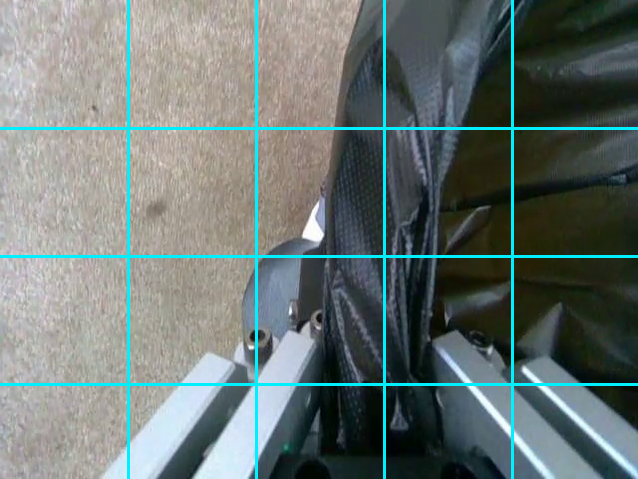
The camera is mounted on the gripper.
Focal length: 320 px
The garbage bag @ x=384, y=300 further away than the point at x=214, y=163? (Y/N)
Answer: N
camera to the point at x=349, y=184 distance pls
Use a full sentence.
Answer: The camera's distance to the point at x=349, y=184 comes out to 8.1 cm.
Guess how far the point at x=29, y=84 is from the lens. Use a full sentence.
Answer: From the lens, the point at x=29, y=84 is about 28.3 cm away.
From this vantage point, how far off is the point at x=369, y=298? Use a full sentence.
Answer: The point at x=369, y=298 lies at roughly 7.9 cm from the camera.
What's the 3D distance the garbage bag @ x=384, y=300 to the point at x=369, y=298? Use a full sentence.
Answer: The direct distance between the garbage bag @ x=384, y=300 and the point at x=369, y=298 works out to 0.4 cm.
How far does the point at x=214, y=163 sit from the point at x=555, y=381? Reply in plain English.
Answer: Straight-line distance, the point at x=555, y=381 to the point at x=214, y=163: 32.3 cm.
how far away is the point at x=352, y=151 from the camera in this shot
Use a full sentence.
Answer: From where the picture was taken, the point at x=352, y=151 is about 8.1 cm away.
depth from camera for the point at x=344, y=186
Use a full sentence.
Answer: The estimated depth of the point at x=344, y=186 from the camera is 8.2 cm.
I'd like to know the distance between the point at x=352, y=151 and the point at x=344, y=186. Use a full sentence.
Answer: The 3D distance between the point at x=352, y=151 and the point at x=344, y=186 comes to 0.7 cm.
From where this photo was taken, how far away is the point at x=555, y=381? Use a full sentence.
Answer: The estimated depth of the point at x=555, y=381 from the camera is 7.3 cm.
